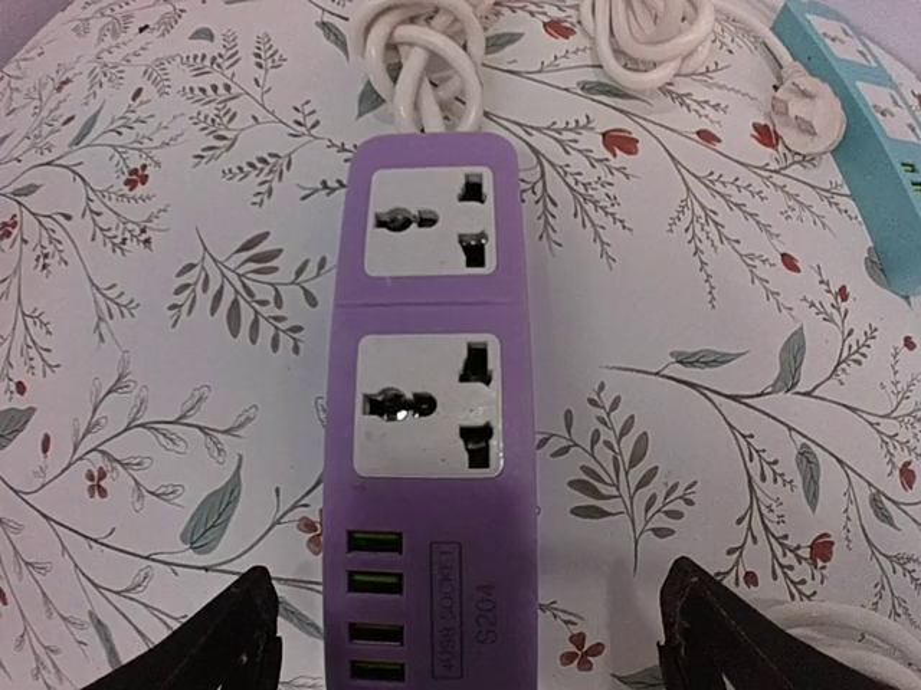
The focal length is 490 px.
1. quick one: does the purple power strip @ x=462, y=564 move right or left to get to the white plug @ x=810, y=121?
Right.
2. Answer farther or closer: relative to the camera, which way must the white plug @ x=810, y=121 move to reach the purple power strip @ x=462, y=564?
Closer.
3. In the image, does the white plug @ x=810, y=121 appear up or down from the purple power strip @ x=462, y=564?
Up.
